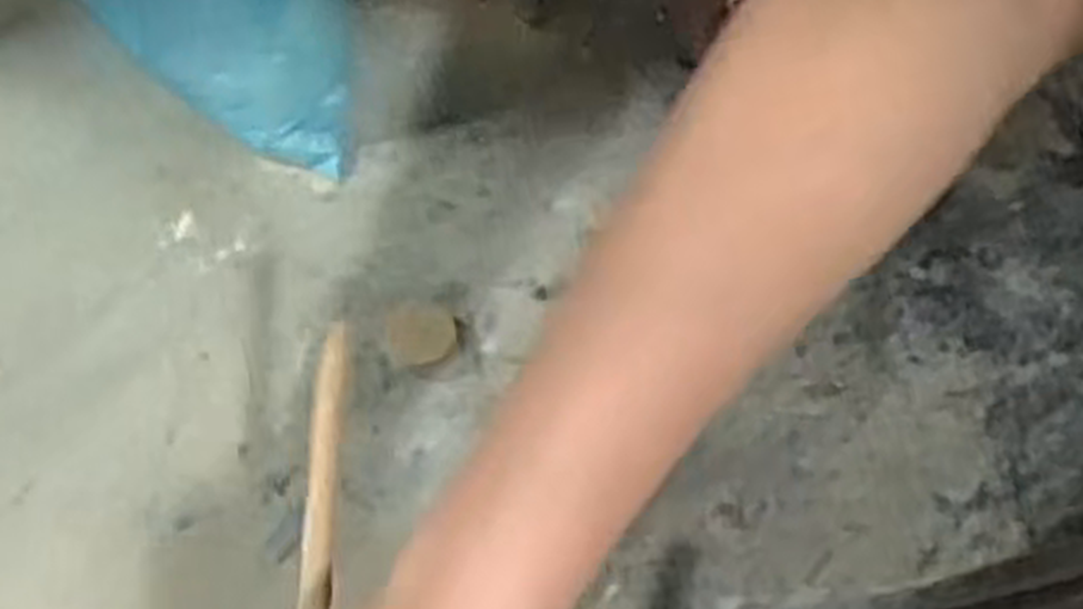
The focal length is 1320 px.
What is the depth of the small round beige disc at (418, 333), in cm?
54.3
